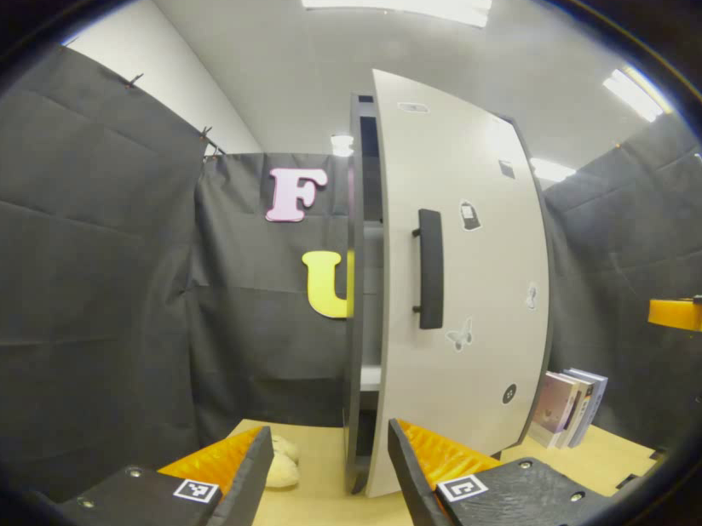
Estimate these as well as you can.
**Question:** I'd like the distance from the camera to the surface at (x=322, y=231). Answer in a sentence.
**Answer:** Measured from the camera, the surface at (x=322, y=231) is 50.7 in away.

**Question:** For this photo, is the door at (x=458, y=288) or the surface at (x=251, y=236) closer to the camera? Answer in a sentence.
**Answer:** When the door at (x=458, y=288) and the surface at (x=251, y=236) are compared by distance to the camera, the closer is the door at (x=458, y=288).

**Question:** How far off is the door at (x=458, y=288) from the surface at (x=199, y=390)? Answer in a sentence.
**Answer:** A straight line from the surface at (x=199, y=390) to the door at (x=458, y=288) would be 42.7 in long.

